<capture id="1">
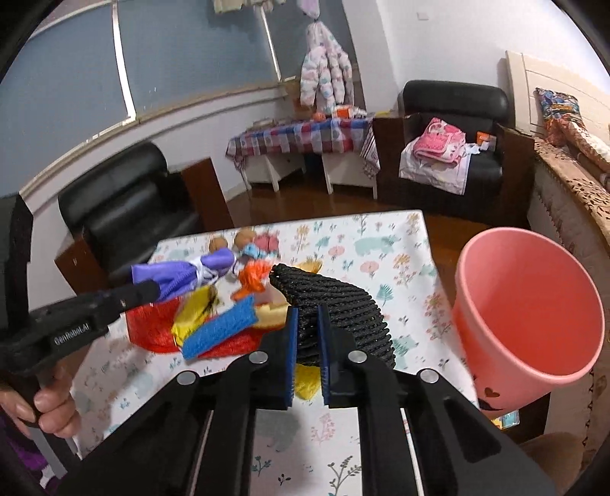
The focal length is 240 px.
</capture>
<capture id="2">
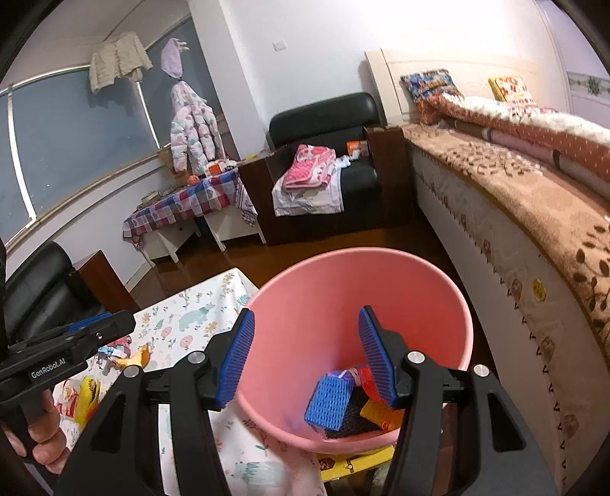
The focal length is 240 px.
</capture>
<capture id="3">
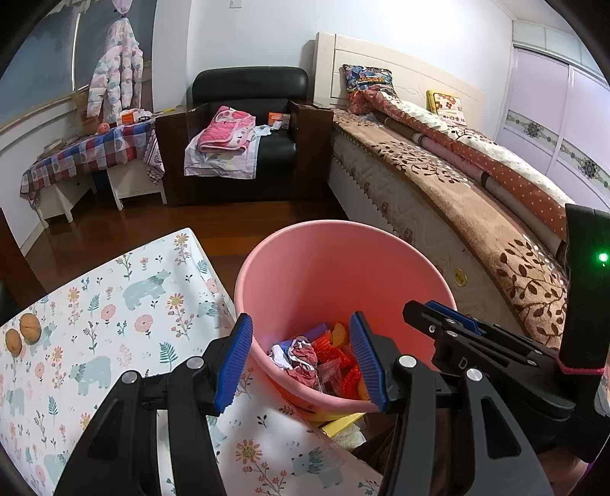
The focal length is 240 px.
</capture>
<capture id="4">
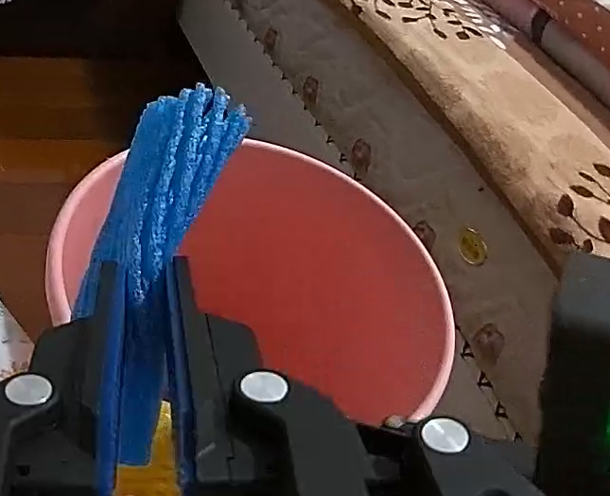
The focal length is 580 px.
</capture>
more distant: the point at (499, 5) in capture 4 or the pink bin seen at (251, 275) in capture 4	the point at (499, 5) in capture 4
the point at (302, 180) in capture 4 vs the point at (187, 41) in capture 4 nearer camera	the point at (302, 180) in capture 4
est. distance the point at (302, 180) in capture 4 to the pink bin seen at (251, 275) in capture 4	3.4 inches
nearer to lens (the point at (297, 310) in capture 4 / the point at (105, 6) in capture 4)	the point at (297, 310) in capture 4
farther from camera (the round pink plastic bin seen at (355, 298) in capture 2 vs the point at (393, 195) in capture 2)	the point at (393, 195) in capture 2
